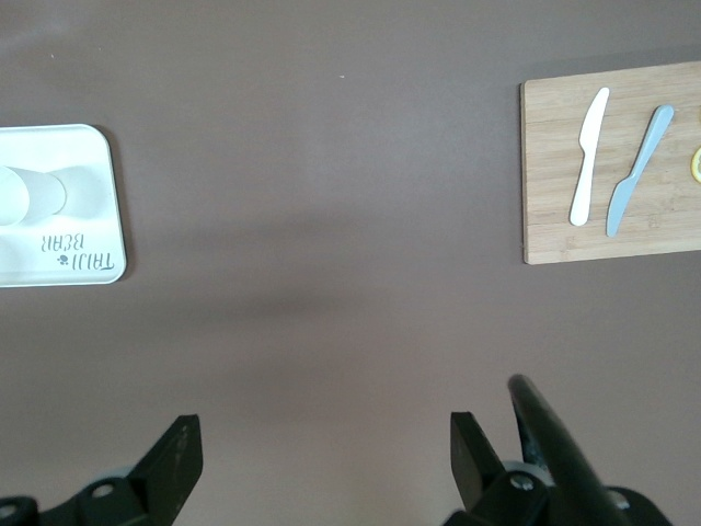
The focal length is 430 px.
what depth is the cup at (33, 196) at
52cm
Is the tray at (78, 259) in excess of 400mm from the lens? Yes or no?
yes
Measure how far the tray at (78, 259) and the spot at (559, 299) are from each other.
69cm
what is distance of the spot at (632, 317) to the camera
60cm
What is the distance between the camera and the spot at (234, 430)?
66cm
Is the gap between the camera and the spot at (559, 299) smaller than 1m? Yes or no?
yes
